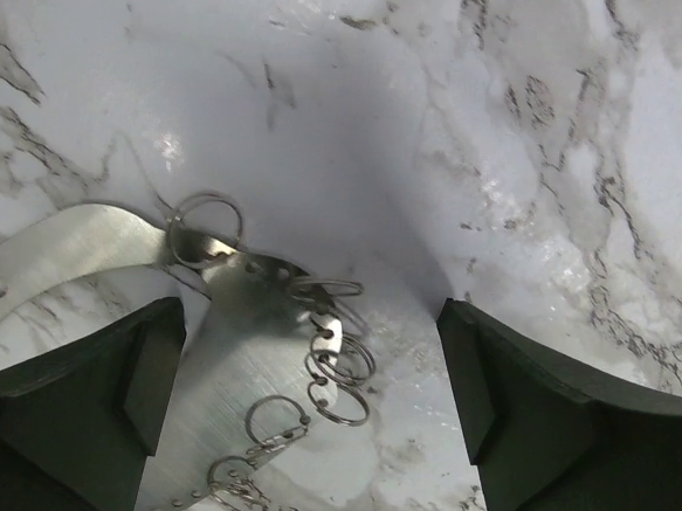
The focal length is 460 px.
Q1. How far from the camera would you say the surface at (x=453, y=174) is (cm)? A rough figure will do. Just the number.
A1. 14

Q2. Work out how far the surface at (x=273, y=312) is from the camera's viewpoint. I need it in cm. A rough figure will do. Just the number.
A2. 15

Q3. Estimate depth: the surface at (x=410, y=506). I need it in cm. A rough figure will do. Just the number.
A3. 19

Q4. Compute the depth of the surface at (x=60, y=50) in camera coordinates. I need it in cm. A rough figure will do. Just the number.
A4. 12

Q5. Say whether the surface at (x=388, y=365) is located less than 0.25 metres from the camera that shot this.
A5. yes

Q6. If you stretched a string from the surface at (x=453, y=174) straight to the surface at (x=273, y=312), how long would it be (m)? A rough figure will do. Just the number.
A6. 0.07

